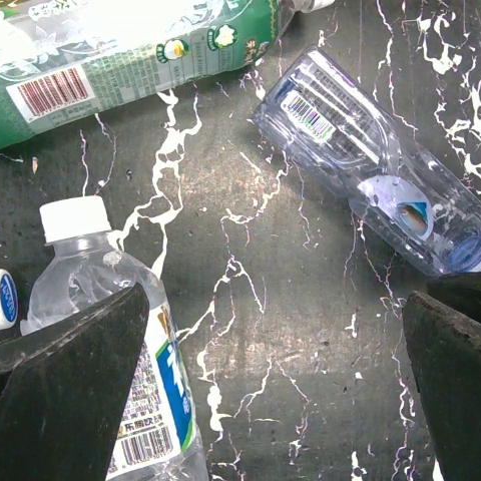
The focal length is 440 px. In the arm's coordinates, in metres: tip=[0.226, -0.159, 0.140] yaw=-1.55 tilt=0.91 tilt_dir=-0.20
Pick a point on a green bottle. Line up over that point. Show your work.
Green bottle: at (1, 69)
Where the gripper would land: (223, 276)
Error right in the image ~ -0.104 m
Error up in the image ~ 0.095 m
Image right, in the arm's axes = (cos(yaw), sin(yaw)) = (cos(-1.55), sin(-1.55)) = (0.021, -1.000)
Image up, in the arm's axes = (-sin(yaw), cos(yaw)) = (1.000, 0.021)
Move = error right * image right + error up * image up = -0.104 * (0.021, -1.000) + 0.095 * (1.000, 0.021) = (0.093, 0.106) m
Target = tip + move = (0.226, -0.159) + (0.093, 0.106) = (0.319, -0.053) m
Length of the move = sqrt(0.093**2 + 0.106**2) = 0.141 m
Lined up already (within 0.02 m)? 0.141 >= 0.02, so no
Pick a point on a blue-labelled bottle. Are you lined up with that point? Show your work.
Blue-labelled bottle: at (320, 119)
Where the gripper would land: (223, 276)
Error right in the image ~ 0.042 m
Error up in the image ~ 0.085 m
Image right, in the arm's axes = (cos(yaw), sin(yaw)) = (cos(-1.55), sin(-1.55)) = (0.021, -1.000)
Image up, in the arm's axes = (-sin(yaw), cos(yaw)) = (1.000, 0.021)
Move = error right * image right + error up * image up = 0.042 * (0.021, -1.000) + 0.085 * (1.000, 0.021) = (0.086, -0.040) m
Target = tip + move = (0.226, -0.159) + (0.086, -0.040) = (0.312, -0.199) m
Length of the move = sqrt(0.086**2 + (-0.040)**2) = 0.095 m
Lined up (within 0.02 m)? 0.095 >= 0.02, so no
